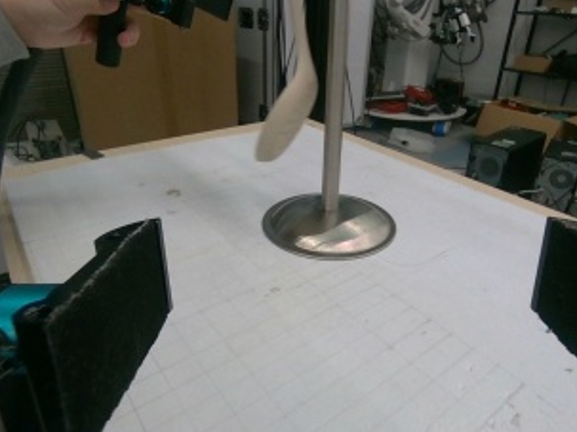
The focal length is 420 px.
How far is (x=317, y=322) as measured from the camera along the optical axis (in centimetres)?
32.2

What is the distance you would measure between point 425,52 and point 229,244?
132.57 inches

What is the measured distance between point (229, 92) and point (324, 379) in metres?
2.124

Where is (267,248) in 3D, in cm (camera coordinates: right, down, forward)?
(-2.0, 3.3, 41.7)

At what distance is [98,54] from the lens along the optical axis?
427 millimetres

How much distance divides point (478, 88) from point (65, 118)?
316.3cm

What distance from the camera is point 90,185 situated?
54.8 cm

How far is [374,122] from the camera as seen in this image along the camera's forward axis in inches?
124.10

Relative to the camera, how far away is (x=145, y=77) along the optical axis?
2023 millimetres

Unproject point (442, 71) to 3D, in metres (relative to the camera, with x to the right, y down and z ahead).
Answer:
(1.405, -1.315, 3.704)

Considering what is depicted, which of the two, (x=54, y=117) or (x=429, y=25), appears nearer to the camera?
(x=54, y=117)

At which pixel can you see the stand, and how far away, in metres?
[332, 221], 0.445 metres

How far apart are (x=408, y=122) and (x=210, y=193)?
2881mm

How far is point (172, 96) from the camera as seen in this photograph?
2110 millimetres

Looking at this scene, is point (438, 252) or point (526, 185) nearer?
point (438, 252)

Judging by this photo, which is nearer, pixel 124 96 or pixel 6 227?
pixel 6 227

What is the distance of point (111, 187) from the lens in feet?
1.787

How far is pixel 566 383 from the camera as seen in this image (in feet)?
0.882
